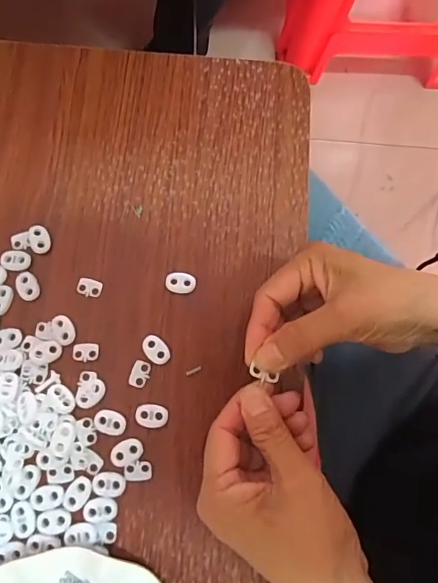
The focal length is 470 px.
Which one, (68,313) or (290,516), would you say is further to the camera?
(68,313)

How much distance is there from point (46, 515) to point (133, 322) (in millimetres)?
140

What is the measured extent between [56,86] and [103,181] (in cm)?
9.8

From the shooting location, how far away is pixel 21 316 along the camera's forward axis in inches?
13.62

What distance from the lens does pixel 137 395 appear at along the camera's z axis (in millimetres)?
341

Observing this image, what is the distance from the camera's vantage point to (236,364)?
0.35 m

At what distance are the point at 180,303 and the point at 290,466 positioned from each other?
0.474ft

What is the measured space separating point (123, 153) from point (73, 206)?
0.06 meters

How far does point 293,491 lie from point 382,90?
965 mm

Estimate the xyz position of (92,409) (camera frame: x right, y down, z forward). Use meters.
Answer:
(-0.091, 0.084, 0.336)

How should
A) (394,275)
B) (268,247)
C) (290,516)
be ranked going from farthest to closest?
(268,247) → (394,275) → (290,516)

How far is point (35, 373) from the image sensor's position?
338mm

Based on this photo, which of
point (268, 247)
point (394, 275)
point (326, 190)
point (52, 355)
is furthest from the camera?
point (326, 190)

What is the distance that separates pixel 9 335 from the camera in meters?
0.34

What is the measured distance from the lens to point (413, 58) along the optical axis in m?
0.93

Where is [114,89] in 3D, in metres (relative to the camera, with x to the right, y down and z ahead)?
(-0.091, -0.176, 0.388)

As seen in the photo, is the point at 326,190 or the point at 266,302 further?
the point at 326,190

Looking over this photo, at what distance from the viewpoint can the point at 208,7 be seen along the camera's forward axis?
30.15 inches

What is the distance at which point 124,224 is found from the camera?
365mm

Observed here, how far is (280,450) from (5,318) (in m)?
0.22

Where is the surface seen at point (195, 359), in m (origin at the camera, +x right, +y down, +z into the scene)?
(-0.018, 0.049, 0.349)

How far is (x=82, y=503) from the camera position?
32.4 cm

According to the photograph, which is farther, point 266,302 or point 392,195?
point 392,195
